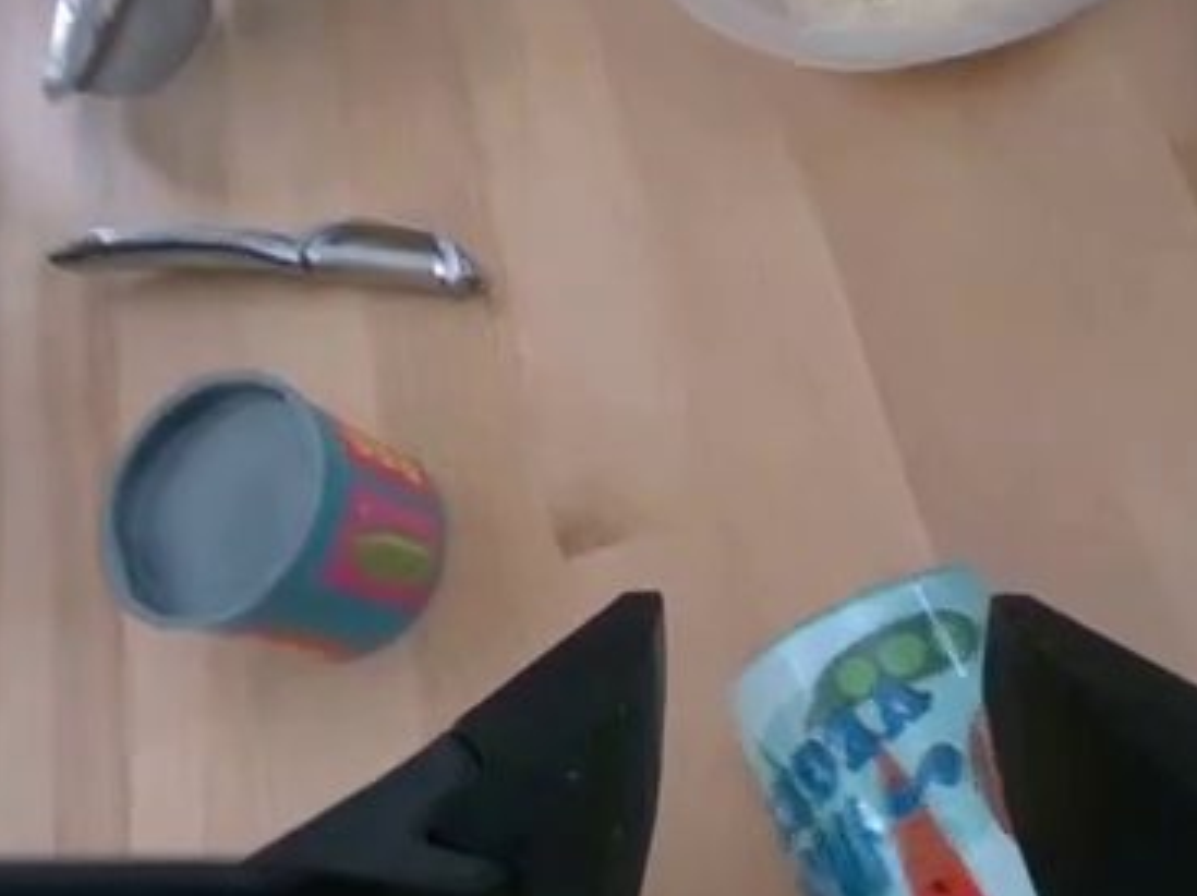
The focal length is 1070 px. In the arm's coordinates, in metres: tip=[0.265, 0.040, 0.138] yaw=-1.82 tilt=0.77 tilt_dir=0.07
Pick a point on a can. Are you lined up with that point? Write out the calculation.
Can: pixel (881, 789)
Spot straight below the gripper: (947, 730)
Gap right in the picture ≈ -0.013 m
Gap up in the picture ≈ -0.010 m
Picture right, in the arm's axes = (cos(yaw), sin(yaw)) = (cos(-1.82), sin(-1.82)) = (-0.247, -0.969)
Picture up, in the arm's axes = (-sin(yaw), cos(yaw)) = (0.969, -0.247)
Move = gap right × picture right + gap up × picture up = -0.013 × (-0.247, -0.969) + (-0.010) × (0.969, -0.247) = (-0.006, 0.015) m
New position = tip + move = (0.265, 0.040) + (-0.006, 0.015) = (0.259, 0.055) m
Distance to move = √((-0.006)² + 0.015²) = 0.016 m
Lined up (within 0.02 m)? 0.016 < 0.02, so yes
